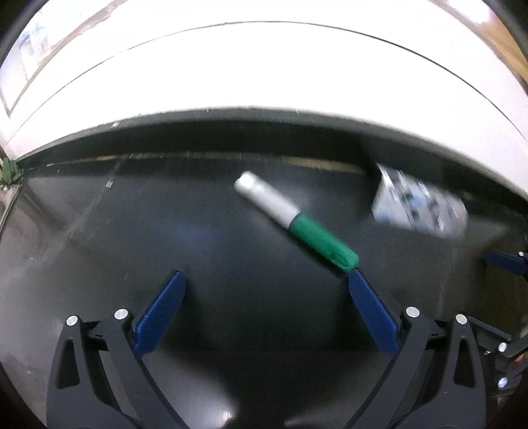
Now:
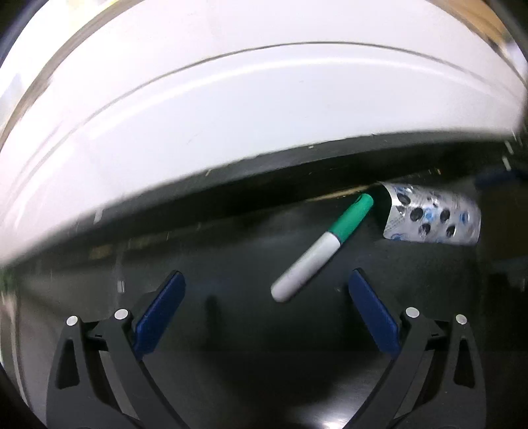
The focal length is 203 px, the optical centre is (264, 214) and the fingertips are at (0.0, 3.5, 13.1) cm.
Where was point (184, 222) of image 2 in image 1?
[178, 147]
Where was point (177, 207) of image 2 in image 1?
[175, 131]
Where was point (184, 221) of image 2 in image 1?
[177, 146]
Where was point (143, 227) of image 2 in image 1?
[146, 143]
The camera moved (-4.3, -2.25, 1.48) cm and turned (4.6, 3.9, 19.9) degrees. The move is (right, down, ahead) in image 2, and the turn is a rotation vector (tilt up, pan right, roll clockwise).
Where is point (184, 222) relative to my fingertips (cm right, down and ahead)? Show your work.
Same point in image 1: (178, 147)
Lens distortion: too large to triangulate
Estimated depth: about 15.3 cm
Right of the camera: about -6.4 cm
Down from the camera: about 0.6 cm
Offset = (right, down, depth) - fingertips = (-6.4, 0.6, 15.3) - (0.0, 3.5, 13.1) = (-6.4, -2.9, 2.2) cm
Would closing now pinch that exact spot? no
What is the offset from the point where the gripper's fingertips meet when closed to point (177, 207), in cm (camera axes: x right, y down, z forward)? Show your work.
Same point in image 1: (175, 131)
Lens distortion: too large to triangulate
Estimated depth: about 13.9 cm
Right of the camera: about -6.4 cm
Down from the camera: about -0.5 cm
Offset = (right, down, depth) - fingertips = (-6.4, -0.5, 13.9) - (0.0, 3.5, 13.1) = (-6.4, -4.0, 0.8) cm
Would closing now pinch that exact spot? no
